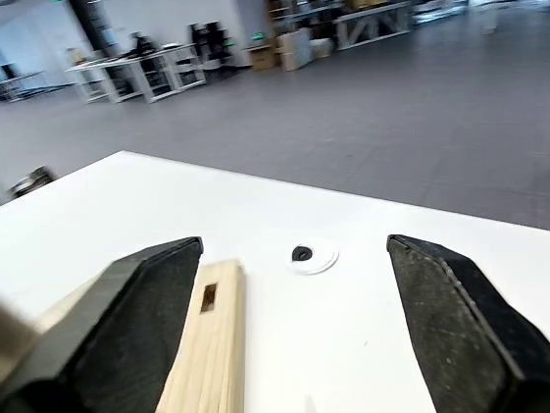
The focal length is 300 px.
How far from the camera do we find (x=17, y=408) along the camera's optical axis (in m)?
0.043

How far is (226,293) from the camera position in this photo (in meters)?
0.280

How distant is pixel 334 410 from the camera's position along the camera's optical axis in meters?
0.200

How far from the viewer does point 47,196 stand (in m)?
0.713

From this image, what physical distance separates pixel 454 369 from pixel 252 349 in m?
0.222

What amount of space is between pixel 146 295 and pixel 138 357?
0.013 meters

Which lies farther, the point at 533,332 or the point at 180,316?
the point at 180,316

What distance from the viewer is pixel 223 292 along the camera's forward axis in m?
0.282

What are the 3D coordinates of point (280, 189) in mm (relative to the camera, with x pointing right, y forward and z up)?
(10, 484, 27)

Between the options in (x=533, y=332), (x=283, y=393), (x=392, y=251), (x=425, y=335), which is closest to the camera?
(x=533, y=332)

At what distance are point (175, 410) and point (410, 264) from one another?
199 mm

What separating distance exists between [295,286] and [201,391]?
5.28 inches

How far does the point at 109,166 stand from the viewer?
2.614ft

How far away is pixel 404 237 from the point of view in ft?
0.302

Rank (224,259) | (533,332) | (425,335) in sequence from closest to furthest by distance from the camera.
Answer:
(533,332), (425,335), (224,259)

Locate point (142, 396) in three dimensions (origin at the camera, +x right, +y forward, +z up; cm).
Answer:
(-2.9, 6.3, -4.2)

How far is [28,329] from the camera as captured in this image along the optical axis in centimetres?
6.3

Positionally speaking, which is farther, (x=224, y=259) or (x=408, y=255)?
(x=224, y=259)

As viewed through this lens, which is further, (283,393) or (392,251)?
(283,393)

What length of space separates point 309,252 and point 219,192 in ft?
0.779

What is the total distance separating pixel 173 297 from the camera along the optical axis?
0.262 feet

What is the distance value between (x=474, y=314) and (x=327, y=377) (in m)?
0.199

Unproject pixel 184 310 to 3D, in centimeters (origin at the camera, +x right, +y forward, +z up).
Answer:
(-2.7, 8.7, -3.1)
